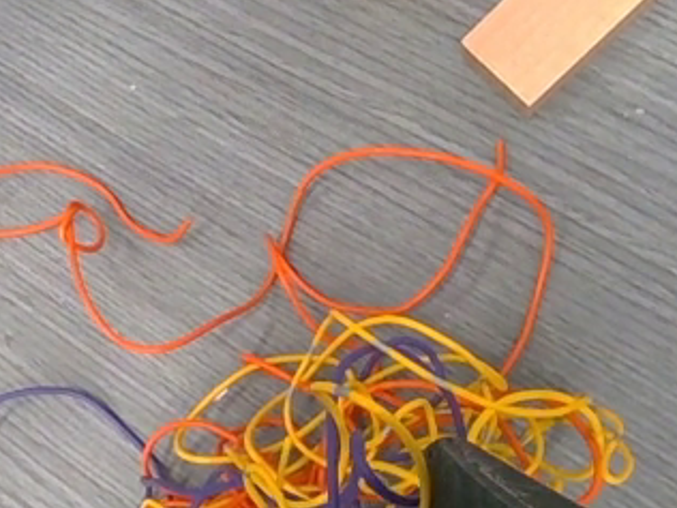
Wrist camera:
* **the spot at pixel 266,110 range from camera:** 27.4 centimetres.
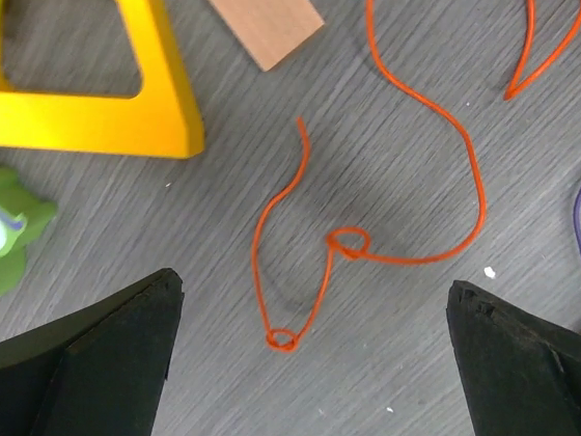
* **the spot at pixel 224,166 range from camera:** 17.9 centimetres.
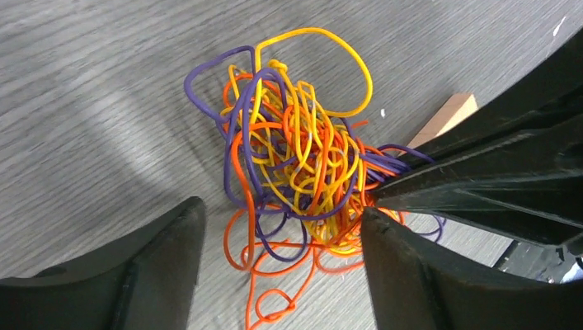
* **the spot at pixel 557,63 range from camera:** 11.7 centimetres.
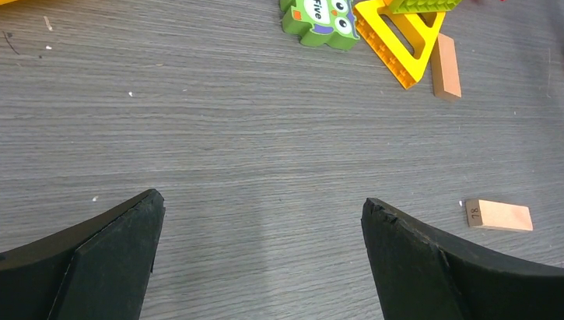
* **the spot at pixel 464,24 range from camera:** 42.8 centimetres.
